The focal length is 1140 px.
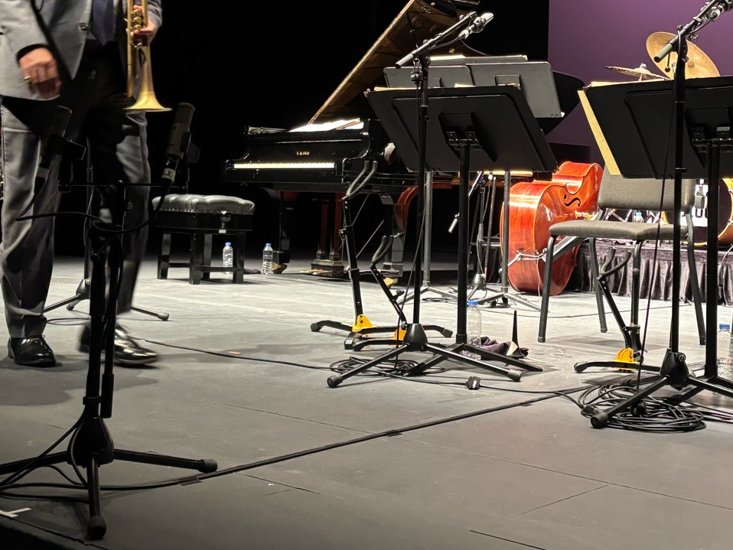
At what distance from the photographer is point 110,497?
87.6 inches

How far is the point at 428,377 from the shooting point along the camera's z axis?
367 cm

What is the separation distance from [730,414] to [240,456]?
139cm

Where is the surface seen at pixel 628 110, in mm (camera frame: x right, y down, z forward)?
(768, -481, 3280)

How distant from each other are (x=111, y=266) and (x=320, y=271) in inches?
219

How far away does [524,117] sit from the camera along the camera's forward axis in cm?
353

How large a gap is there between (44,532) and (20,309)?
1713mm

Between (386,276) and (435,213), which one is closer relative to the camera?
(386,276)

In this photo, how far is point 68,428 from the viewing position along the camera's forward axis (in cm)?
277

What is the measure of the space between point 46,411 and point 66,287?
314 cm

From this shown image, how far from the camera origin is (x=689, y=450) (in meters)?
2.69

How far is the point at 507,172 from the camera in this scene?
4.17 m

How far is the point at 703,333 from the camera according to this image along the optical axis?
4308 millimetres

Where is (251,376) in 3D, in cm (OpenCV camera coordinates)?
(-34, 30, 358)

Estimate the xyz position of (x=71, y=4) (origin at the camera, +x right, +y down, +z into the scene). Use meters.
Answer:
(-0.84, -0.77, 3.34)

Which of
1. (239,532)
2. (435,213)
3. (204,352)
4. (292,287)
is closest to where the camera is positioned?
(239,532)

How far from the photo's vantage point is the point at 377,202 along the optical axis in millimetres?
9002

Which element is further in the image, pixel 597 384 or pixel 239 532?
pixel 597 384

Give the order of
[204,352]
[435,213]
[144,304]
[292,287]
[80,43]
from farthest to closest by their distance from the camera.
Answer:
[435,213]
[292,287]
[144,304]
[204,352]
[80,43]

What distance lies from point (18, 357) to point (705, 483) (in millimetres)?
2145

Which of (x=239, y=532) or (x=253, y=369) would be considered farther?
(x=253, y=369)

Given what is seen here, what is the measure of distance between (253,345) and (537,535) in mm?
2386

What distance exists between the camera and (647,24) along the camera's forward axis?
8.40 meters
